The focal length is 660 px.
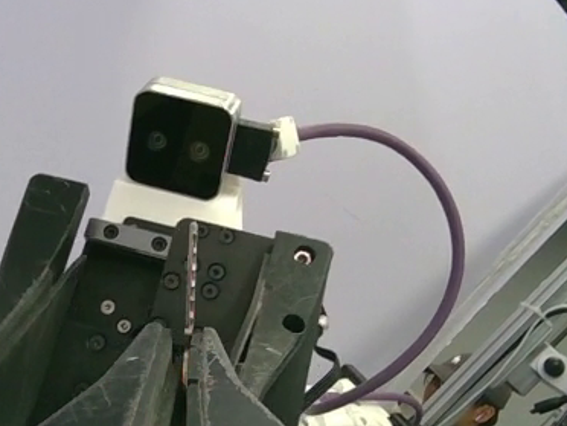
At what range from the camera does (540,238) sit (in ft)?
3.06

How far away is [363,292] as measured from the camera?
87.1cm

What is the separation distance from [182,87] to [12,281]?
0.379ft

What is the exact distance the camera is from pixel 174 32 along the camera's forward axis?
76.8cm

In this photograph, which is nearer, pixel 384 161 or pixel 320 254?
pixel 320 254

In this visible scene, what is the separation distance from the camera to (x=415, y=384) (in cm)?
89.5

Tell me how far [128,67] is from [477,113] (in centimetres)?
44.4

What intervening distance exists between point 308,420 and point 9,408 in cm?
30.1

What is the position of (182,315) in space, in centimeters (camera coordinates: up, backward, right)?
(-3.7, -23.6, -3.7)

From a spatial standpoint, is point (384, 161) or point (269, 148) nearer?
point (269, 148)

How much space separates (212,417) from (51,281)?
5.44 inches

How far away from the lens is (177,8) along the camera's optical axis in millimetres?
768

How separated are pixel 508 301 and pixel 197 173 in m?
0.78

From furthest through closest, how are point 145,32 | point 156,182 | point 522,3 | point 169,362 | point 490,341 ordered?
point 522,3 > point 490,341 > point 145,32 > point 156,182 > point 169,362

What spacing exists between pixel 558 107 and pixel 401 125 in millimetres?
218

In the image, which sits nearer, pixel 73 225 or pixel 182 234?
pixel 73 225

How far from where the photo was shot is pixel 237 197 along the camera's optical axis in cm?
28.3

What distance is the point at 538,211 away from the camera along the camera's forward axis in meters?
0.93

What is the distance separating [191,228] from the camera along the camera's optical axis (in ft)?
0.83

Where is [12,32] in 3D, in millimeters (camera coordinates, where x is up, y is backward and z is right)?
(197, -705, -296)

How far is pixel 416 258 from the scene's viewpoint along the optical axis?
0.89 metres

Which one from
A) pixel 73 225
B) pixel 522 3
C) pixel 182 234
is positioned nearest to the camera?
pixel 73 225

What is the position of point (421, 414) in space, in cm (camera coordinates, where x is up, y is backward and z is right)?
(-22.7, -75.0, 15.4)
